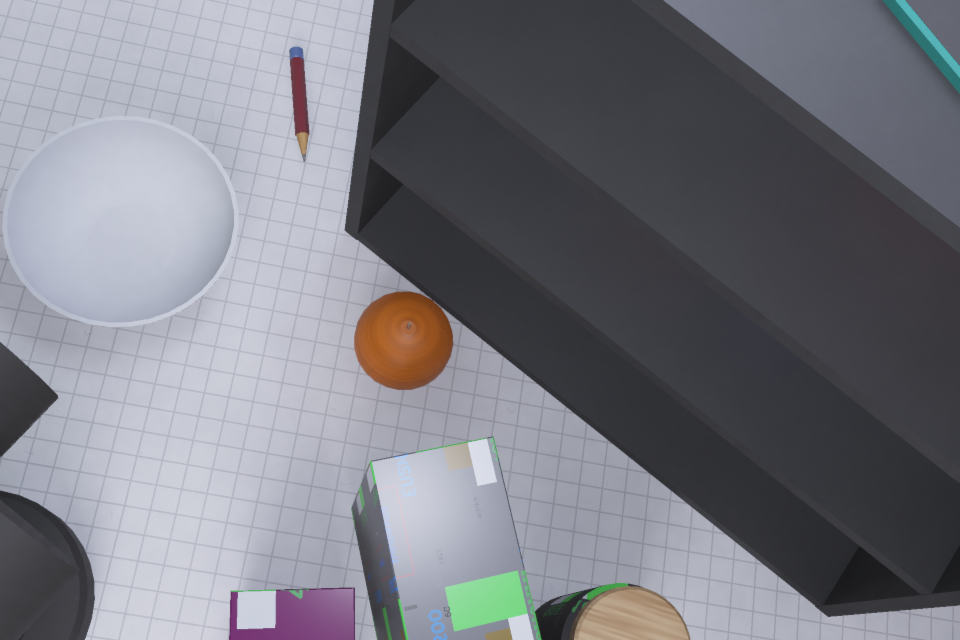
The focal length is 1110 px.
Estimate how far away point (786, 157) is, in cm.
55.5
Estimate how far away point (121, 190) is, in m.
0.791
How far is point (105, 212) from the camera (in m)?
0.786
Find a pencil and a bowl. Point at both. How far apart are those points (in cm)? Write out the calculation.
Pencil: at (299, 98), depth ≈ 83.0 cm
Bowl: at (120, 221), depth ≈ 78.6 cm
Offset in the image plane ≈ 15.4 cm
Depth offset = 83.0 - 78.6 = 4.4 cm
Distance = sqrt(offset in the image plane^2 + depth offset^2) = sqrt(15.4^2 + 4.4^2) = 16.0 cm
